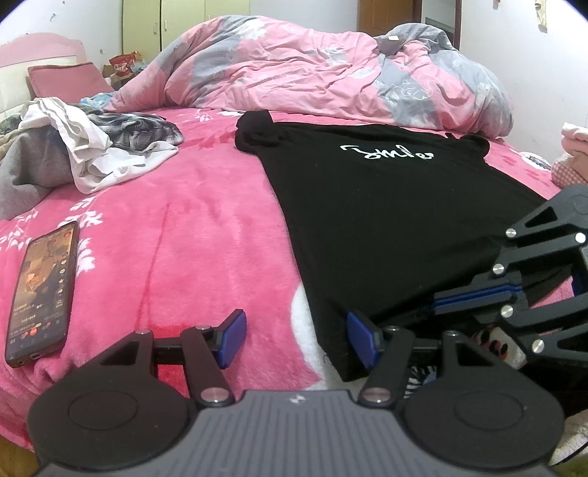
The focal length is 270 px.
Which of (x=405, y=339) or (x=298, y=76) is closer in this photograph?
(x=405, y=339)

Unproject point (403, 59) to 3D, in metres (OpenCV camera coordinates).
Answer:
(0.370, -0.654, 0.717)

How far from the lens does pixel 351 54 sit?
0.771 meters

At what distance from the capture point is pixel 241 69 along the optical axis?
72.6 cm

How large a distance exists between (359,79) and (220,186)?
63.1cm

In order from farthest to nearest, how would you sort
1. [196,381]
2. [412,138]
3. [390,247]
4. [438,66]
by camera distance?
[438,66], [412,138], [390,247], [196,381]

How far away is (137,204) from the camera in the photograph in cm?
25.2

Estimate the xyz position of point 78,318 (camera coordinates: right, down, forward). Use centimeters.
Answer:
(-14.1, 4.6, 12.9)

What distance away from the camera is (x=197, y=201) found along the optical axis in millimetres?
258

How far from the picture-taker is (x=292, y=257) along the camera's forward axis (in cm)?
19.9

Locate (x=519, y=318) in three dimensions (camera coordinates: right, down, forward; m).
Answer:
(0.111, 0.035, 0.098)

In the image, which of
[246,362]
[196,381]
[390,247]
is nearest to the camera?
[196,381]

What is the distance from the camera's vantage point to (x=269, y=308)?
0.164m

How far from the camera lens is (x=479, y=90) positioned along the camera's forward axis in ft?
1.951

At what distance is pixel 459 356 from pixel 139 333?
0.384ft

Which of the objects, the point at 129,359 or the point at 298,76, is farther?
the point at 298,76

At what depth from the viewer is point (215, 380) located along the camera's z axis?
0.065 m

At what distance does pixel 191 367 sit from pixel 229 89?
86.4 centimetres

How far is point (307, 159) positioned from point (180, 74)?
0.765 m

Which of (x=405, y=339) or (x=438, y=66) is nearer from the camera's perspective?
(x=405, y=339)

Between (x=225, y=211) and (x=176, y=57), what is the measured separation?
0.921m

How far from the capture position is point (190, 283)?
0.171m

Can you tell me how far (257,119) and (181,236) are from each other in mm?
317
